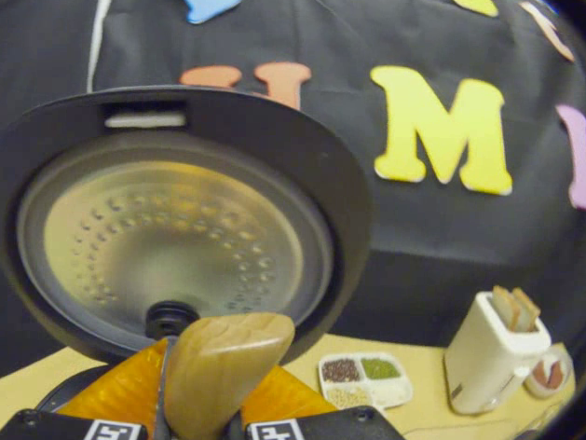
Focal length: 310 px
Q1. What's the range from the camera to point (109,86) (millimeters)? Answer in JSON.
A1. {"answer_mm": 600}

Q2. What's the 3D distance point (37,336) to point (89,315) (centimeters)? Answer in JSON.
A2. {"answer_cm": 77.0}

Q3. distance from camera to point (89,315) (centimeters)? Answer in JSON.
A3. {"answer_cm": 14.7}

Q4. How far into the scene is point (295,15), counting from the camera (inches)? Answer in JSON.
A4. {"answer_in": 25.0}

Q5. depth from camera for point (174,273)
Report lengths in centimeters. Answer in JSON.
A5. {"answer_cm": 15.2}

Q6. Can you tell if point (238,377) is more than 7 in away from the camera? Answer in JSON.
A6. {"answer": false}

